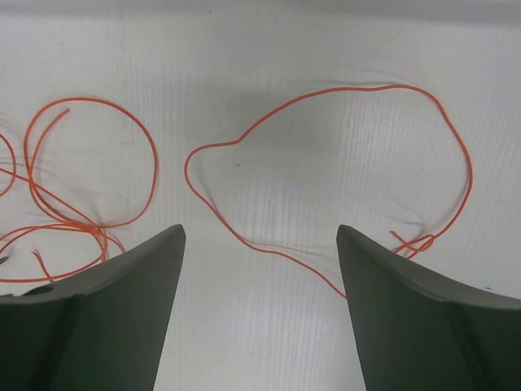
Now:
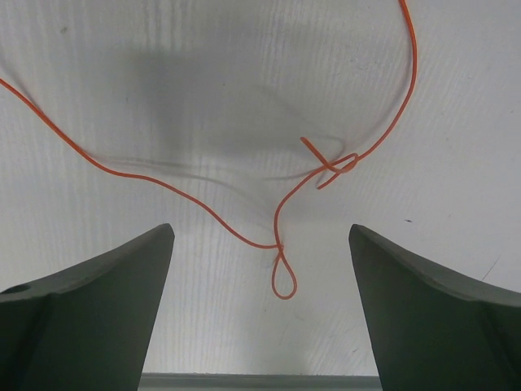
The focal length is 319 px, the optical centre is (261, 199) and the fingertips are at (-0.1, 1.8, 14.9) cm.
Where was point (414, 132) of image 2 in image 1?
[480, 215]
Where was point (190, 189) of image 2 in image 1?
[306, 260]
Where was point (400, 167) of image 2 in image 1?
[472, 243]
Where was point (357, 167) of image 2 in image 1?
[434, 245]
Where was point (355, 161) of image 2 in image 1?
[431, 240]
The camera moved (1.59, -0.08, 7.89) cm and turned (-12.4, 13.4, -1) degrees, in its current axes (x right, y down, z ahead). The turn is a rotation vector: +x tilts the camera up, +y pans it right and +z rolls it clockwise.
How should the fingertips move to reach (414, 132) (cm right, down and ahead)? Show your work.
In image 1: (480, 215)
Lens distortion: small
With the camera's turn undone = (480, 215) rotated by (12.4, -13.4, 1) degrees = (386, 150)
Shift in x = 386 - 414 = -28 px
Pixels from centre = 386 - 261 = 125 px
Depth = (focal length × move right - pixels from centre × move ahead) / shift = (319 × 1.59 - 125 × 7.89) / (-28) = (507.21 - 986.25) / (-28) = -479.04 / (-28) = 17.1 cm
Right of the camera = (x - centre x) × depth / focal length = (414 - 261) × 17.1 / 319 = 8.2 cm
Down from the camera = (y - centre y) × depth / focal length = (132 - 199) × 17.1 / 319 = -3.6 cm
Offset = (right, down, depth) - fingertips = (8.2, -3.6, 17.1) - (-0.1, 1.8, 14.9) = (8.3, -5.4, 2.2) cm
Would the fingertips close on that exact spot? no
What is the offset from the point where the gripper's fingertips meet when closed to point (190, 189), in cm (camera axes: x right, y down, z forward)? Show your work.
In image 1: (306, 260)
Lens distortion: small
With the camera's turn undone = (306, 260) rotated by (12.4, -13.4, 1) degrees = (230, 190)
Shift in x = 230 - 190 = 40 px
Pixels from centre = 230 - 261 = -31 px
Depth = (focal length × move right - pixels from centre × move ahead) / shift = (319 × 1.59 - (-31) × 7.89) / 40 = (507.21 - (-244.59)) / 40 = 751.8 / 40 = 18.8 cm
Right of the camera = (x - centre x) × depth / focal length = (190 - 261) × 18.8 / 319 = -4.2 cm
Down from the camera = (y - centre y) × depth / focal length = (189 - 199) × 18.8 / 319 = -0.6 cm
Offset = (right, down, depth) - fingertips = (-4.2, -0.6, 18.8) - (-0.1, 1.8, 14.9) = (-4.1, -2.4, 3.9) cm
Would the fingertips close on that exact spot? no
